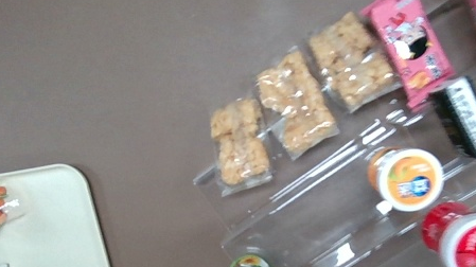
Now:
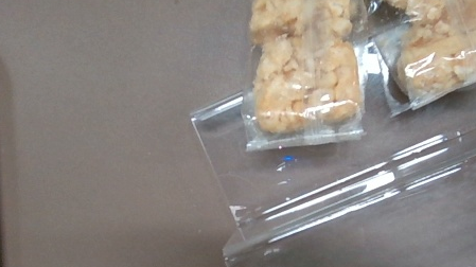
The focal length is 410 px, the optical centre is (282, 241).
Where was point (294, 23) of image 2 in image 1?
[231, 131]
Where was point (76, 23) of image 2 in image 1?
[127, 146]
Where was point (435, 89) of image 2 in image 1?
[300, 150]
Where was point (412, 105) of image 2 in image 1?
[292, 159]
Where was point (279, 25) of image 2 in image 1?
[224, 134]
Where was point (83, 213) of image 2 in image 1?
[150, 239]
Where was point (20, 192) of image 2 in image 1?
[116, 235]
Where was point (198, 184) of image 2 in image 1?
[205, 212]
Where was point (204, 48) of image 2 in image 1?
[192, 144]
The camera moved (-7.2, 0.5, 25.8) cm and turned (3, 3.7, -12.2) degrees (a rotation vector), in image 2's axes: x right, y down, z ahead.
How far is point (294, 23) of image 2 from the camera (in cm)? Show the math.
In image 1: (231, 131)
Lens distortion: small
Without the rotation = (231, 131) rotated by (-3, -3.7, 12.2) degrees = (227, 142)
Disparity in y = 142 - 23 = 119 px
Pixels from centre = 142 - 241 = -99 px
Depth = (focal length * move down - pixels from centre * move ahead) / disparity = (410 * 0.5 - (-99) * 25.8) / 119 = (205 - (-2554.2)) / 119 = 2759.2 / 119 = 23.2 cm
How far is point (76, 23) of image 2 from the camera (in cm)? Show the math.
In image 1: (127, 146)
Lens distortion: small
Without the rotation = (127, 146) rotated by (-3, -3.7, 12.2) degrees = (120, 132)
Disparity in y = 132 - 23 = 109 px
Pixels from centre = 132 - 241 = -109 px
Depth = (focal length * move down - pixels from centre * move ahead) / disparity = (410 * 0.5 - (-109) * 25.8) / 109 = (205 - (-2812.2)) / 109 = 3017.2 / 109 = 27.7 cm
